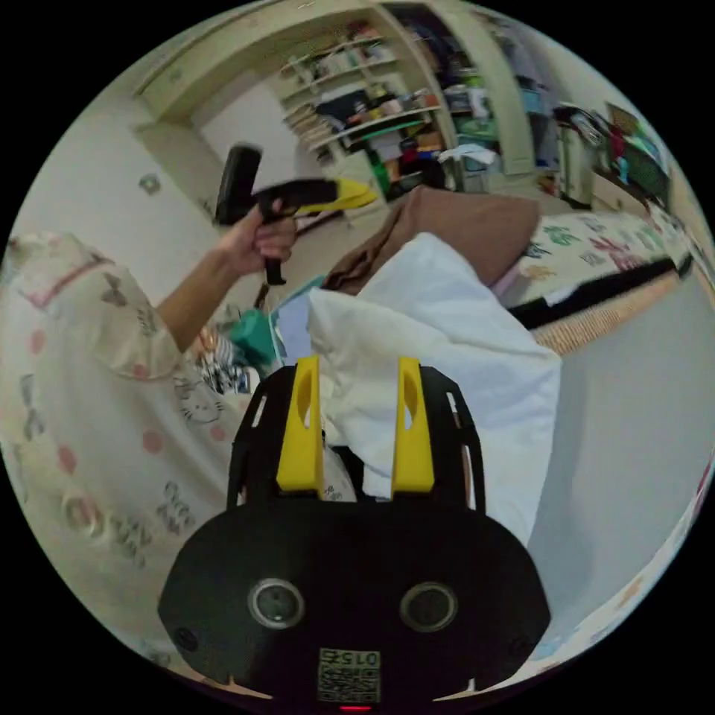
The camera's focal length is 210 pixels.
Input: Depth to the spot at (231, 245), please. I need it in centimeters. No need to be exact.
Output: 24 centimeters
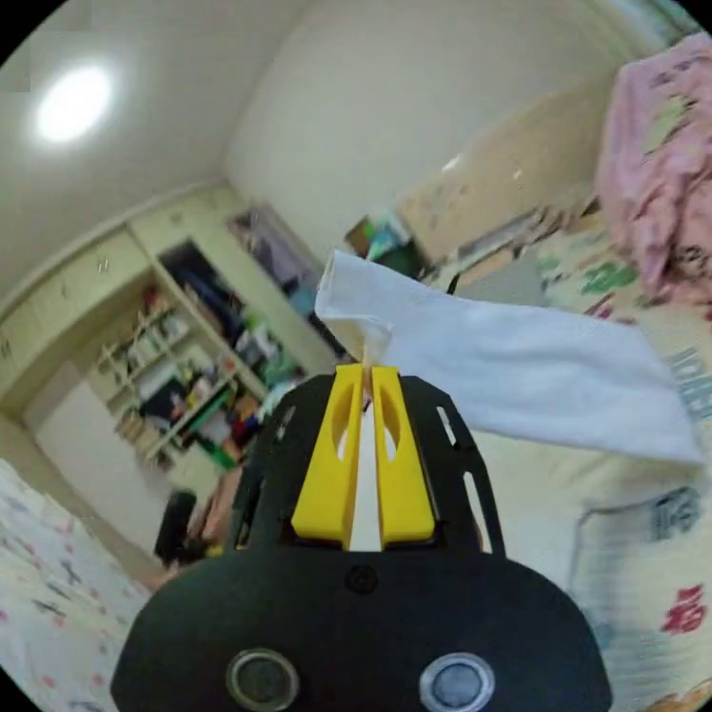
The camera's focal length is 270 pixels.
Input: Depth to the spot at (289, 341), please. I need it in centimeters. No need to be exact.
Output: 287 centimeters
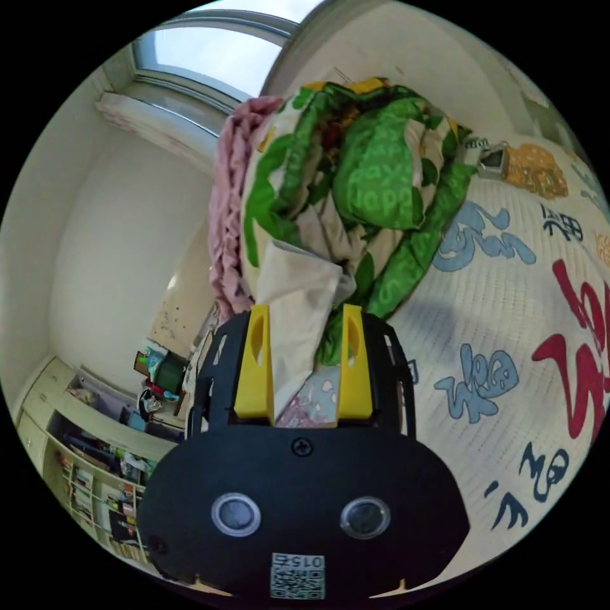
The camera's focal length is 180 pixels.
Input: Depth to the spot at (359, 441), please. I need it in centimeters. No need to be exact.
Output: 4 centimeters
